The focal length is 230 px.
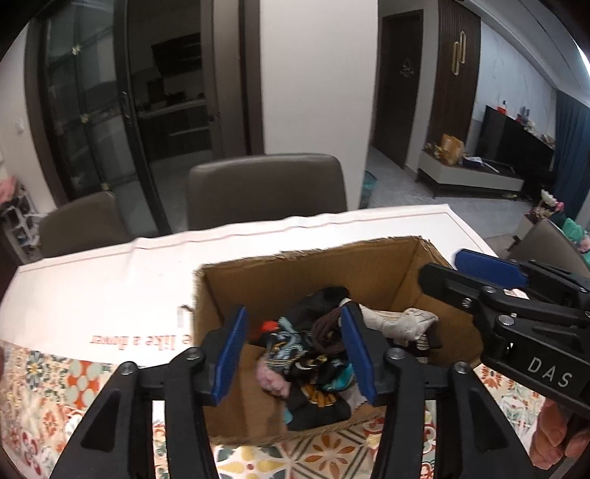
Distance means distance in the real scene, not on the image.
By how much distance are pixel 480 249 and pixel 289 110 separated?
1.032 meters

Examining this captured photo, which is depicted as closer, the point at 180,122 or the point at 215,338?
the point at 215,338

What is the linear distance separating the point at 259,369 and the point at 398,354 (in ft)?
0.608

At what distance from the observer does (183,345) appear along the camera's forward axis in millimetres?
280

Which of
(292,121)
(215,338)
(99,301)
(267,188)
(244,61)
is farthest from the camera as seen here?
(292,121)

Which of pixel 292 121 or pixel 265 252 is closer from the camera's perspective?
pixel 265 252

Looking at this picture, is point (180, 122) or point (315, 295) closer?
point (315, 295)

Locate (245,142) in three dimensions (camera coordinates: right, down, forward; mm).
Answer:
(-275, -548, 1211)

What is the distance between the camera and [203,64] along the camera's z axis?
98.4 cm

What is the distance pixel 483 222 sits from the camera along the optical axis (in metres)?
1.809

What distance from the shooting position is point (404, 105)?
7.484ft

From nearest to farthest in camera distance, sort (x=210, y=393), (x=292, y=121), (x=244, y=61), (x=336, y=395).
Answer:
(x=210, y=393) < (x=336, y=395) < (x=244, y=61) < (x=292, y=121)

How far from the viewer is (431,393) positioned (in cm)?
6.1

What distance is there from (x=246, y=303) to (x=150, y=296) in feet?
0.756

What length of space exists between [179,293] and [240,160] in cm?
31.7

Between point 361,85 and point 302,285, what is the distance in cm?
120.3

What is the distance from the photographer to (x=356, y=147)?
124.3 centimetres

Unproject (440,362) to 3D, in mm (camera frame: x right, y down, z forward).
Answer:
(162, 134, 194)

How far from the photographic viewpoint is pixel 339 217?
1.671ft

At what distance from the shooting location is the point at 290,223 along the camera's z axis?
1.607 feet

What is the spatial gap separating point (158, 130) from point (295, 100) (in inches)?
98.98

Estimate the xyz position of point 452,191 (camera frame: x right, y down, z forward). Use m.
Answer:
(1.716, -0.541, 2.094)

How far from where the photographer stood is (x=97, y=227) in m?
0.436
